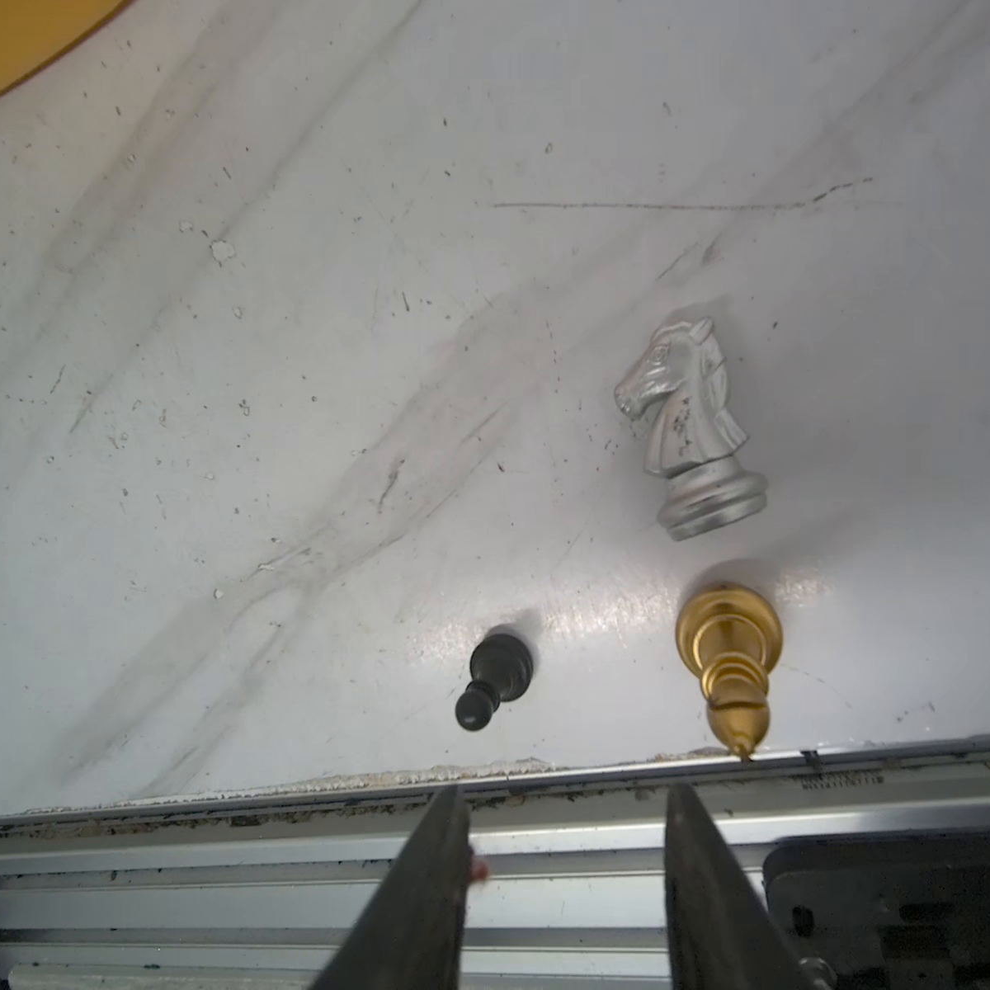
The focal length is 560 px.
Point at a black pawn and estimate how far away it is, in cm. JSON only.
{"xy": [495, 677], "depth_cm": 17.4}
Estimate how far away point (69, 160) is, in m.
0.190
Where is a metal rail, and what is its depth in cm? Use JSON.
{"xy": [139, 848], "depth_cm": 25.3}
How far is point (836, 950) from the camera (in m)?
0.171
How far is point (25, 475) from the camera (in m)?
0.223
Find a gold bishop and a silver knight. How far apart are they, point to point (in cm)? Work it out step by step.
Gold bishop: at (730, 665), depth ≈ 13.4 cm
Silver knight: at (693, 430), depth ≈ 15.2 cm
Offset across the image ≈ 5.5 cm
Depth offset = 15.2 - 13.4 = 1.8 cm
Distance = sqrt(offset across the image^2 + depth offset^2) = sqrt(5.5^2 + 1.8^2) = 5.8 cm
